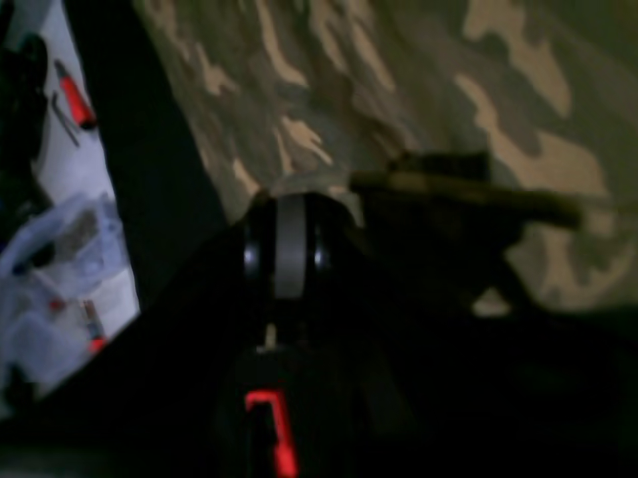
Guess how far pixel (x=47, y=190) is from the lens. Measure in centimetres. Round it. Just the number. 48
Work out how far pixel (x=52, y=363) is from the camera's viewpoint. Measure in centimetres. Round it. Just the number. 42
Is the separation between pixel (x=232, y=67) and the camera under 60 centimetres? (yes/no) Yes.
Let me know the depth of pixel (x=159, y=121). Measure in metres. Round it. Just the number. 0.31
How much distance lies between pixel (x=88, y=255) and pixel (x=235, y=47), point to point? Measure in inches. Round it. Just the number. 11
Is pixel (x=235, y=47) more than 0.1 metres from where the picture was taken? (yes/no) Yes.
